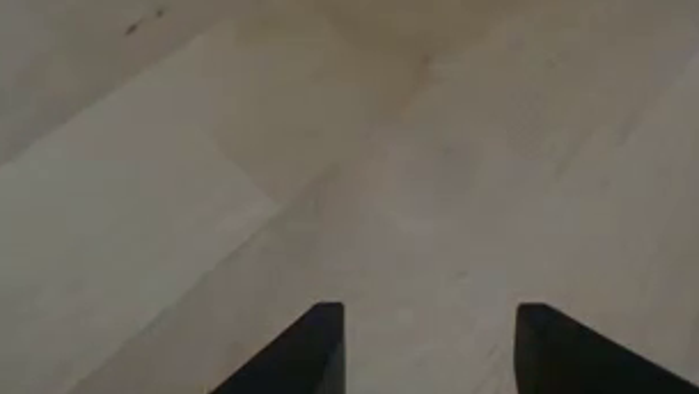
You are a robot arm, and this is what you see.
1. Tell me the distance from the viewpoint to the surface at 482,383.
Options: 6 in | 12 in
6 in
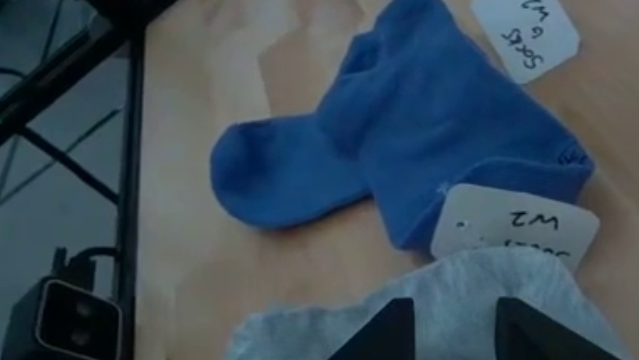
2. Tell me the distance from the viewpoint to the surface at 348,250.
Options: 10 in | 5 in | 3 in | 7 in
10 in
